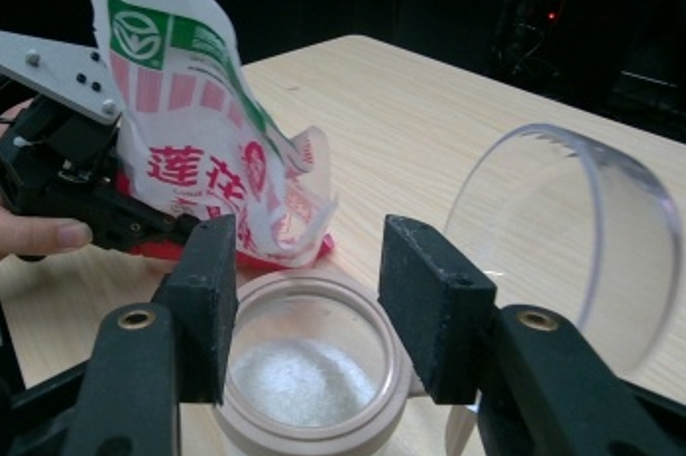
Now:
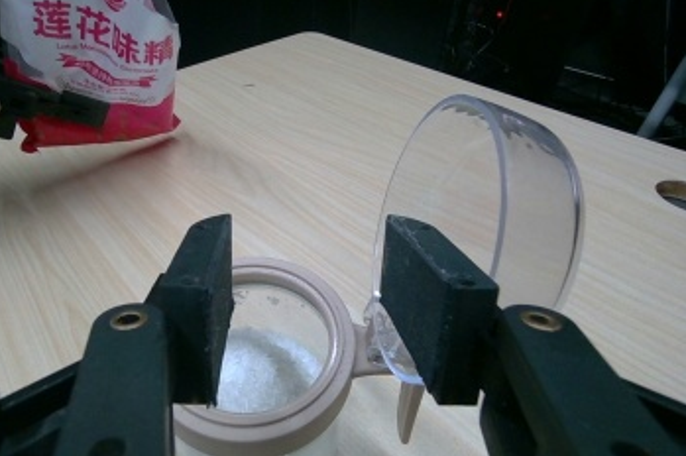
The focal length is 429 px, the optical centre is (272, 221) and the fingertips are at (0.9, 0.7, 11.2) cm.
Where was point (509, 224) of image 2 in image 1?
[604, 261]
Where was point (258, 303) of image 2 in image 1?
[309, 315]
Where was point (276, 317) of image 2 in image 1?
[326, 329]
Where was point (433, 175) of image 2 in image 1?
[502, 197]
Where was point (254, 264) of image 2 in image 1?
[305, 275]
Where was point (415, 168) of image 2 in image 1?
[484, 188]
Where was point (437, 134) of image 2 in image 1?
[511, 157]
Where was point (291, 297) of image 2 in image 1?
[343, 310]
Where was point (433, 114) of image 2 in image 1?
[509, 139]
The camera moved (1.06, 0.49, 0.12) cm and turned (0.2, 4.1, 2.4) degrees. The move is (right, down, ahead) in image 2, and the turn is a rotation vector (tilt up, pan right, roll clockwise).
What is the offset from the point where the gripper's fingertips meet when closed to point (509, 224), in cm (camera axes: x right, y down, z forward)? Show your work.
Same point in image 1: (604, 261)
Lens distortion: small
Corrected for the turn = (604, 261) rotated by (-0.2, -4.1, -2.4) degrees = (559, 248)
Parallax in x = 559 - 509 = 50 px
Pixels from centre = 559 - 272 = 287 px
Depth = (focal length * move right - pixels from centre * move ahead) / parallax = (429 * 1.06 - 287 * 0.12) / 50 = (454.74 - 34.44) / 50 = 420.3 / 50 = 8.4 cm
Right of the camera = (x - centre x) * depth / focal length = (509 - 272) * 8.4 / 429 = 4.6 cm
Down from the camera = (y - centre y) * depth / focal length = (224 - 221) * 8.4 / 429 = 0.1 cm
Offset = (right, down, depth) - fingertips = (4.6, 0.1, 8.4) - (0.9, 0.7, 11.2) = (3.7, -0.6, -2.8) cm
Is that point where the fingertips would close? maybe
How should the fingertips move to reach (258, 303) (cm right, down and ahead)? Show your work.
Same point in image 1: (309, 315)
Lens distortion: small
Corrected for the turn = (309, 315) rotated by (-0.2, -4.1, -2.4) degrees = (282, 315)
Parallax in x = 282 - 258 = 24 px
Pixels from centre = 282 - 272 = 10 px
Depth = (focal length * move right - pixels from centre * move ahead) / parallax = (429 * 1.06 - 10 * 0.12) / 24 = (454.74 - 1.2) / 24 = 453.54 / 24 = 18.9 cm
Right of the camera = (x - centre x) * depth / focal length = (258 - 272) * 18.9 / 429 = -0.6 cm
Down from the camera = (y - centre y) * depth / focal length = (303 - 221) * 18.9 / 429 = 3.6 cm
Offset = (right, down, depth) - fingertips = (-0.6, 3.6, 18.9) - (0.9, 0.7, 11.2) = (-1.5, 2.9, 7.7) cm
Is that point where the fingertips would close? no
